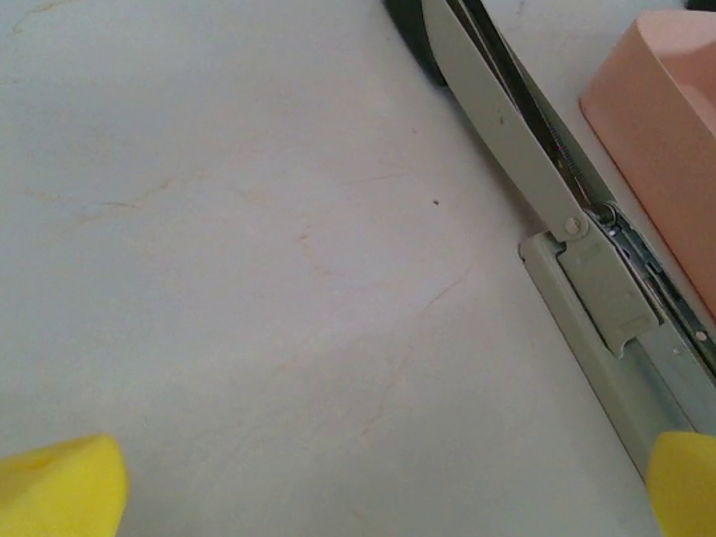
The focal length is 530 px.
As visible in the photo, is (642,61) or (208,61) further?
(642,61)

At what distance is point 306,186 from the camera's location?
0.169m

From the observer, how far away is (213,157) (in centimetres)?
16.2

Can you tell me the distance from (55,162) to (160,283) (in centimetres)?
4.5

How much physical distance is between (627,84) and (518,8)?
0.272 ft

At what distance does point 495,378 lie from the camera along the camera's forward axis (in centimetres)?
16.2

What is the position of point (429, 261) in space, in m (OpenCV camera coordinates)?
(0.024, -0.002, 0.174)

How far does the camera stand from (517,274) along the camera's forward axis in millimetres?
185

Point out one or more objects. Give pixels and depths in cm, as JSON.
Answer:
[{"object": "stapler", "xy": [563, 215], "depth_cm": 17.6}, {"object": "shallow pink tray", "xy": [711, 176], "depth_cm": 19.7}]

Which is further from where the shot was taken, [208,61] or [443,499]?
[208,61]

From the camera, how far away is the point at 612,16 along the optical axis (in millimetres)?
307

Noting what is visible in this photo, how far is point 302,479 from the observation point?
0.129m

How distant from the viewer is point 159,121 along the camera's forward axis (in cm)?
16.1

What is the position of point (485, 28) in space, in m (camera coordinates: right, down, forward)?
(0.050, -0.094, 0.201)

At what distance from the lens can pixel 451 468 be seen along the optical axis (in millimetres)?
144

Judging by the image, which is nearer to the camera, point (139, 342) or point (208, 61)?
point (139, 342)

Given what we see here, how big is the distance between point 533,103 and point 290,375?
5.19 inches

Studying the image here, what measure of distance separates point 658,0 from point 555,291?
28.4 centimetres
